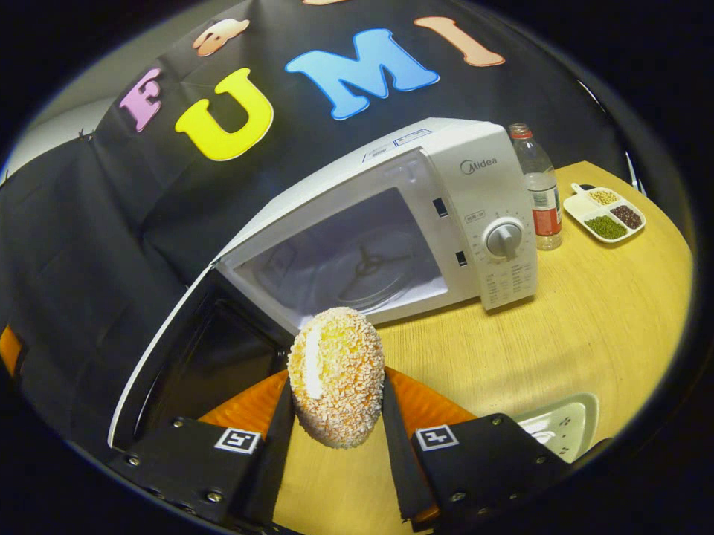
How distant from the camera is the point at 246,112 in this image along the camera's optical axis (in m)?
0.480

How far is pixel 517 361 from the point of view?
0.698 ft

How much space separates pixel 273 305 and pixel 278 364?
0.365 feet

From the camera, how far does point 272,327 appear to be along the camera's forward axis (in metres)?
0.350

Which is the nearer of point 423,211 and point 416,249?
point 423,211

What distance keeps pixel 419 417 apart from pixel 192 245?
2.853 ft

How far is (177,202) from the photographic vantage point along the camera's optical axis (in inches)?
23.98

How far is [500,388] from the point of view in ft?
0.654

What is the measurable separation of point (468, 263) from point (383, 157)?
16.3 centimetres

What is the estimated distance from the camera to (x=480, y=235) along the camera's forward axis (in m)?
0.202

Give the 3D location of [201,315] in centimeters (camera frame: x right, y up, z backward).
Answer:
(-19.8, -7.0, -25.3)

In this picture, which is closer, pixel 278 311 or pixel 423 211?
pixel 423 211

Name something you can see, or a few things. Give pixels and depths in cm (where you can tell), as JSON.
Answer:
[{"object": "white microwave", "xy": [497, 186], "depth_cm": 16.5}, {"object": "oval crumb-coated bread roll", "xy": [336, 371], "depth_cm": 10.6}, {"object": "small divided dish", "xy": [605, 215]}, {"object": "water bottle", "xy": [541, 197]}, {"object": "cream tray", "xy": [561, 423]}]

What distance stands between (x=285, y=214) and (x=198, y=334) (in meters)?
0.200

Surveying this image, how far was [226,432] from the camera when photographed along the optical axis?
0.182ft

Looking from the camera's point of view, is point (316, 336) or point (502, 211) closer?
point (316, 336)

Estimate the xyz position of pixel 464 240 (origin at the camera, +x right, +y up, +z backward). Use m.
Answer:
(0.109, 0.031, -0.222)

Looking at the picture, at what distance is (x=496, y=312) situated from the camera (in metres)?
0.284
